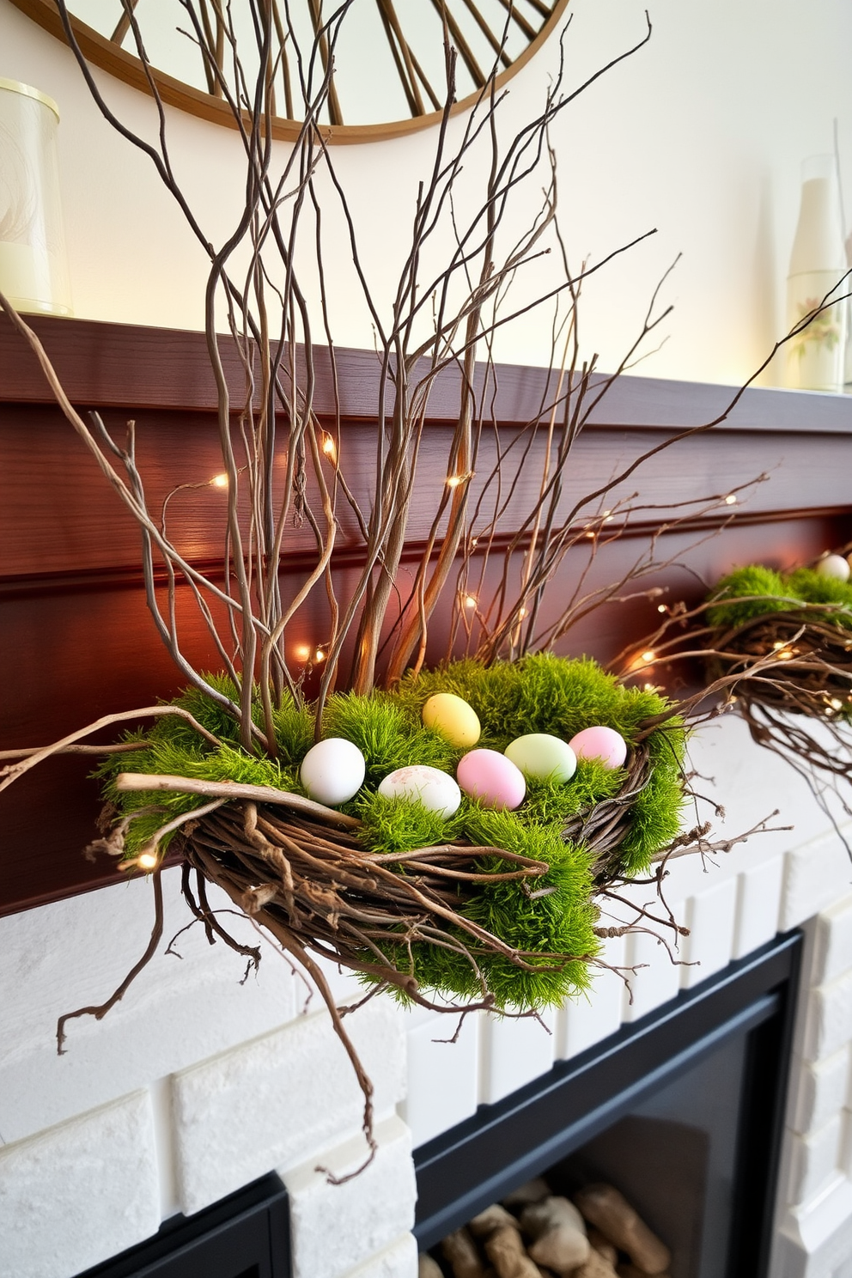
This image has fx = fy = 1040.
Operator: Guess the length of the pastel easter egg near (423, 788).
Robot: ~52 millimeters
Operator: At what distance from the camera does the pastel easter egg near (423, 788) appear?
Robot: ~688 millimeters
